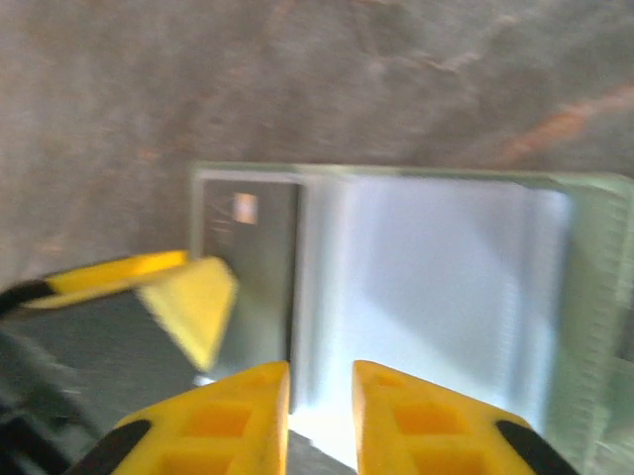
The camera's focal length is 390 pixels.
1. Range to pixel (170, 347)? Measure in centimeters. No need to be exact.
Around 12cm.
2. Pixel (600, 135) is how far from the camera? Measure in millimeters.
90mm.
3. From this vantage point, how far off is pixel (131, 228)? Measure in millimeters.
Approximately 229mm.
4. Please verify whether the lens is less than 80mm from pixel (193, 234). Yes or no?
No.
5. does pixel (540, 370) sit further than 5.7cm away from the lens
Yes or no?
Yes.
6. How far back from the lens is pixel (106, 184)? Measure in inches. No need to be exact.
Around 10in.
